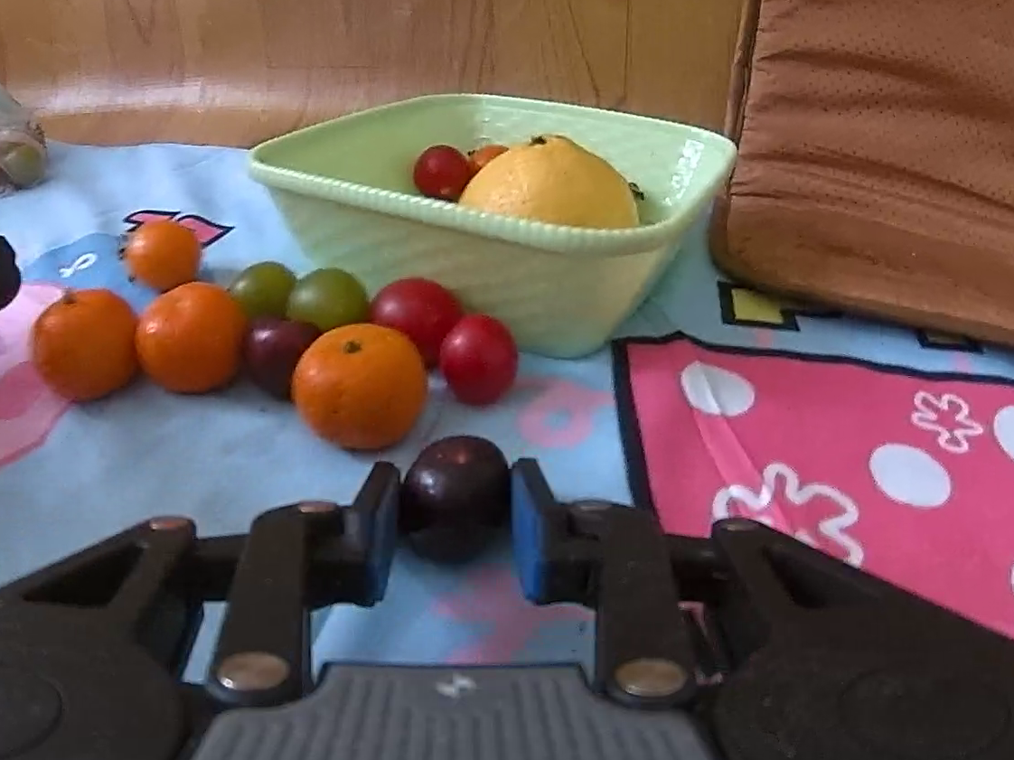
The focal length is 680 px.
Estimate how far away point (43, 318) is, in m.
0.202
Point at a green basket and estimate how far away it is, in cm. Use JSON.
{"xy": [559, 287], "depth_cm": 20.8}
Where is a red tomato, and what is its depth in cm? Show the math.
Position in the image: (479, 352)
Endpoints: (450, 389), (508, 330)
Span in pixels = √((508 − 450)² + (389 − 330)²) = 83 px
True span ≈ 2.5 cm
Distance = focal length × true span / span in pixels = 680 × 2.5 / 83 = 20.5 cm
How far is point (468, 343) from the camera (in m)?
0.204
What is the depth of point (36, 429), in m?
0.198
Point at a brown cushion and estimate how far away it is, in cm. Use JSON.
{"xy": [962, 99], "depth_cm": 31.0}
